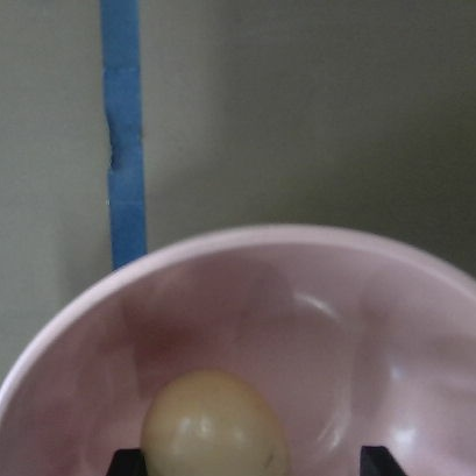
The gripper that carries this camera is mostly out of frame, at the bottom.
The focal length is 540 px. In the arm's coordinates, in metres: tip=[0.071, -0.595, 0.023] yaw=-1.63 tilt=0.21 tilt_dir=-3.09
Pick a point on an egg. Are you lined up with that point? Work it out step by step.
Egg: at (215, 448)
Spot straight below the gripper: (248, 474)
Error right in the image ≈ -0.010 m
Error up in the image ≈ 0.015 m
Image right, in the arm's axes = (cos(yaw), sin(yaw)) = (cos(-1.63), sin(-1.63)) = (-0.059, -0.998)
Image up, in the arm's axes = (-sin(yaw), cos(yaw)) = (0.998, -0.059)
Move = error right · image right + error up · image up = -0.010 · (-0.059, -0.998) + 0.015 · (0.998, -0.059) = (0.016, 0.009) m
Goal = tip + move = (0.071, -0.595) + (0.016, 0.009) = (0.087, -0.586) m
Length of the move = √(0.016² + 0.009²) = 0.018 m
Lined up (within 0.02 m)? 0.018 < 0.02, so yes
